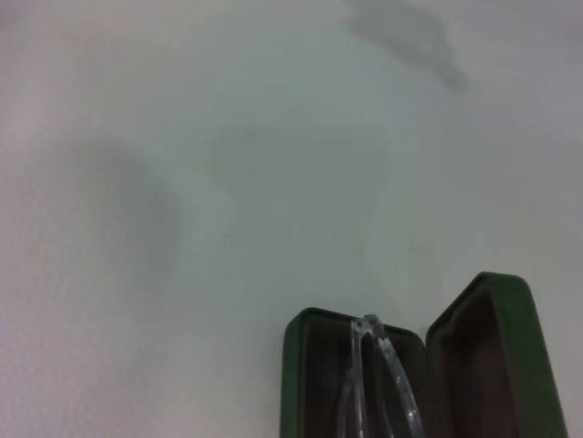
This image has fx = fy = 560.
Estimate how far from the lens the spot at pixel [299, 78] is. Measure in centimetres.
30.5 centimetres from the camera.
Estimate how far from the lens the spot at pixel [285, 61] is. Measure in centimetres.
30.9 centimetres from the camera.
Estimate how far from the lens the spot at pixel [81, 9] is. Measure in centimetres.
28.2 centimetres from the camera.
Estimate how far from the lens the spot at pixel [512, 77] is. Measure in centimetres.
37.8 centimetres from the camera.
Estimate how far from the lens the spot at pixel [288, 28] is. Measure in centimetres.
32.2 centimetres from the camera.
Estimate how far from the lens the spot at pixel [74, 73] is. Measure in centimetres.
26.2 centimetres from the camera.
